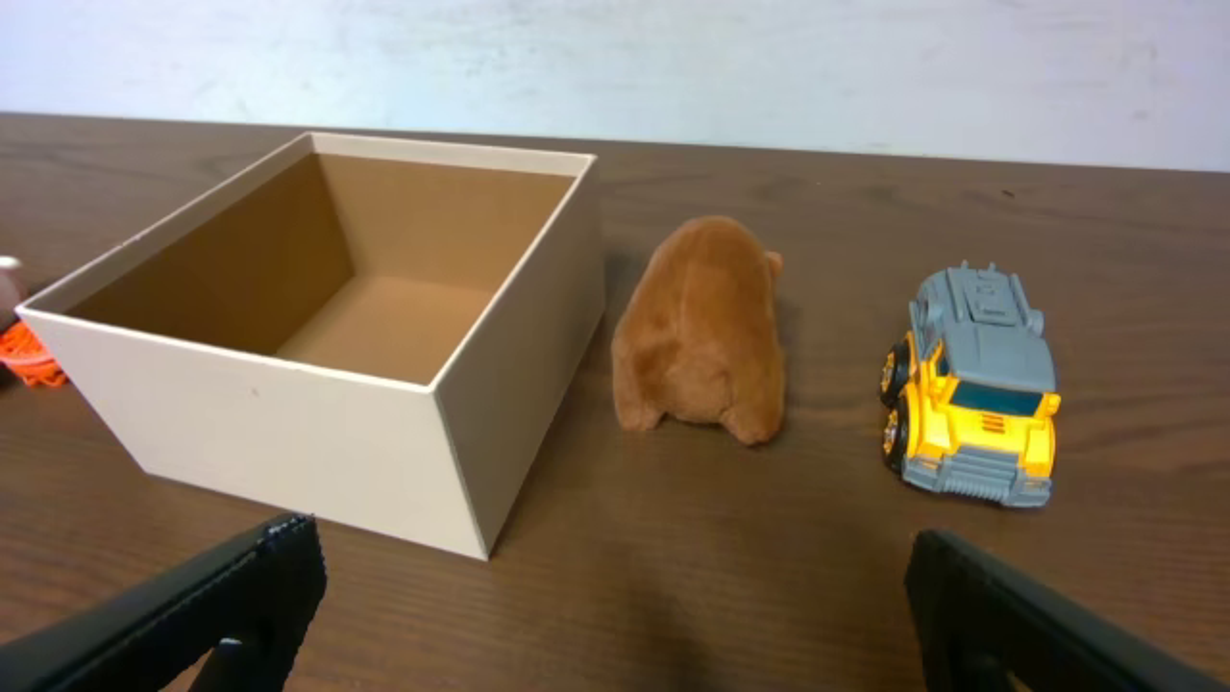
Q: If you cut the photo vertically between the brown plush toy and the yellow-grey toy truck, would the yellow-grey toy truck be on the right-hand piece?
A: yes
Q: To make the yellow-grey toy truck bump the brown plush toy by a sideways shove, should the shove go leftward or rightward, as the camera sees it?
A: leftward
